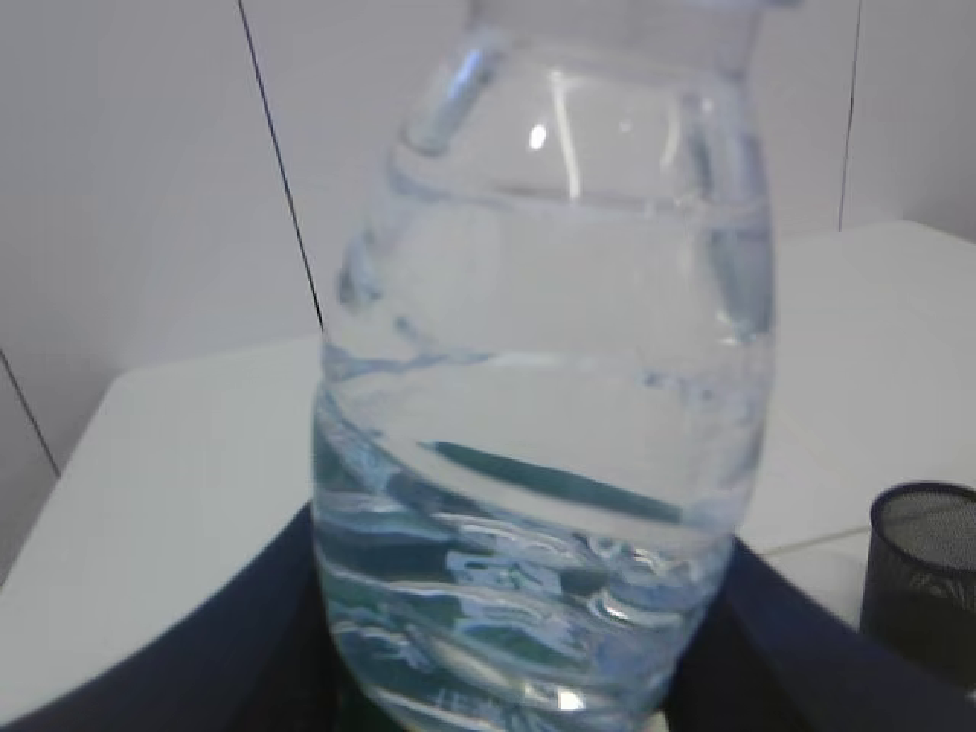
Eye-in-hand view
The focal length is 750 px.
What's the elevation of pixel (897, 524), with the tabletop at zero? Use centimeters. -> Roughly 8.0 centimeters.
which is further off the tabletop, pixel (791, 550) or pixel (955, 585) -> Pixel (955, 585).
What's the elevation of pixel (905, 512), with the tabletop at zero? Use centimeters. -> Roughly 8.5 centimeters.
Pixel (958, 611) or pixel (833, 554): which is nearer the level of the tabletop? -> Pixel (833, 554).
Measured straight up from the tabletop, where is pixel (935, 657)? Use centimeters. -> Roughly 2.9 centimeters.
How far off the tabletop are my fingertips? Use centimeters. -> Roughly 34.3 centimeters.
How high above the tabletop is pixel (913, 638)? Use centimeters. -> Roughly 4.2 centimeters.
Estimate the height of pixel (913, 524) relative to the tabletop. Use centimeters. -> Roughly 7.7 centimeters.
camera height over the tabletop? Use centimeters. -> Roughly 42.8 centimeters.
